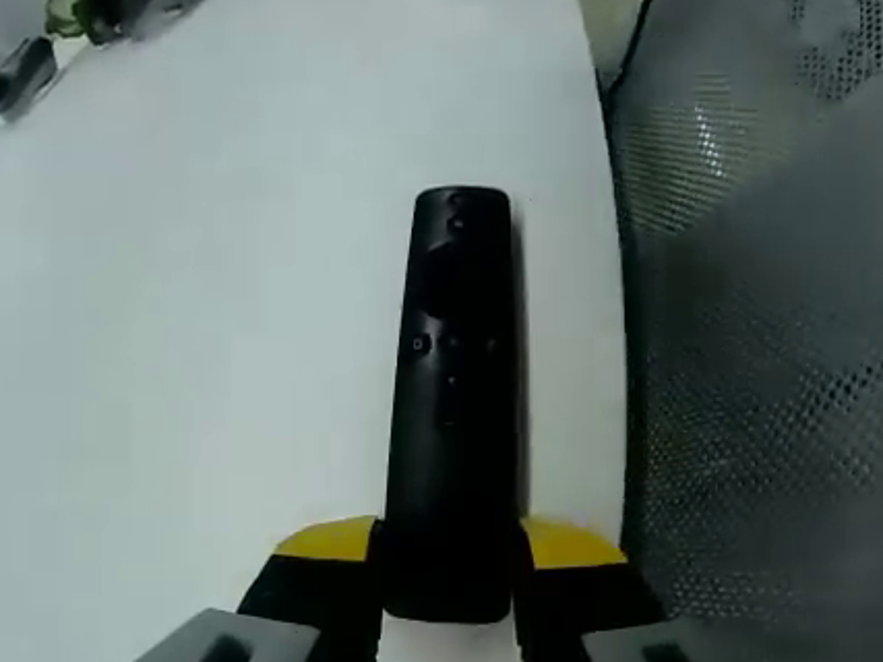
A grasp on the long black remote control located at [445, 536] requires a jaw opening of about 3.3 cm.
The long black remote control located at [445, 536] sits 9.9 cm from the camera.
